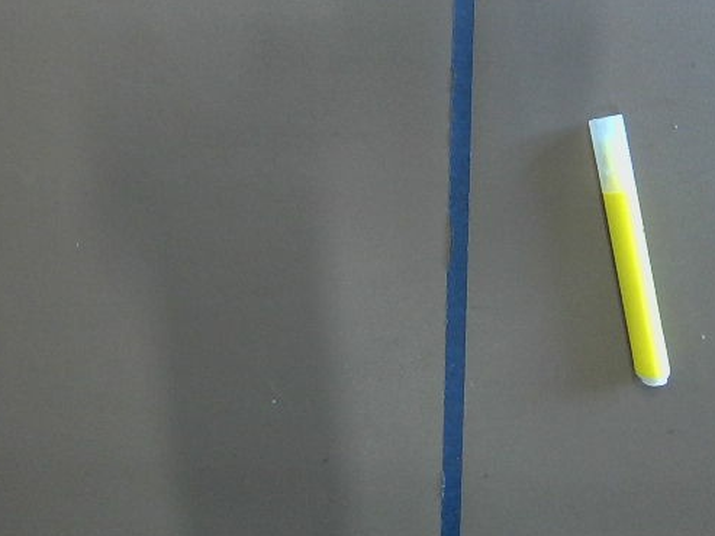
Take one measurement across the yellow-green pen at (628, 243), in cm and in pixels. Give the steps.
True size ≈ 13.3 cm
Edges: (605, 118), (655, 386)
Apparent size = √((655 - 605)² + (386 - 118)²) = 273 px
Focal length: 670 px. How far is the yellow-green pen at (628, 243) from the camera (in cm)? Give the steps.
Distance from the camera = focal length × true size / apparent size = 670 × 13.3 / 273 = 32.6 cm
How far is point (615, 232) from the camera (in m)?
0.32
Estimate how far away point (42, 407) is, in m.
0.36
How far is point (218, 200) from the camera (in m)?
0.34
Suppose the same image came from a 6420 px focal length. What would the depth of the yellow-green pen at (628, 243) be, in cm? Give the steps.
Distance from the camera = focal length × true size / apparent size = 6420 × 13.3 / 273 = 312.8 cm
